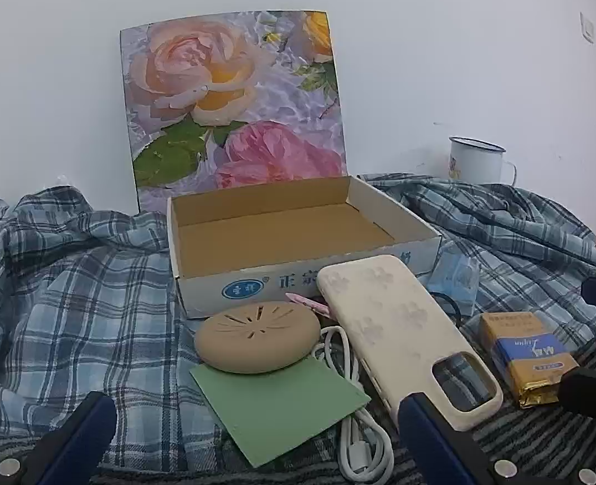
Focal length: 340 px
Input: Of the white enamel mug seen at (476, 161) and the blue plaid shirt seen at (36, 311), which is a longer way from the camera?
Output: the white enamel mug
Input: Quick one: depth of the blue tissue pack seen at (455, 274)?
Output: 25.6 centimetres
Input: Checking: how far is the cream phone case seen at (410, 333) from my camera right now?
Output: 19.5 centimetres
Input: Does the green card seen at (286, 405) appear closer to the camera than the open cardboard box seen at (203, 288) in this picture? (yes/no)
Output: yes
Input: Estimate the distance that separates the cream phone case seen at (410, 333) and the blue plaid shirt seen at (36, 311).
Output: 29.0 centimetres
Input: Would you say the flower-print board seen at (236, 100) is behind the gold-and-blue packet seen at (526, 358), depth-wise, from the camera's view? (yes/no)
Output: yes
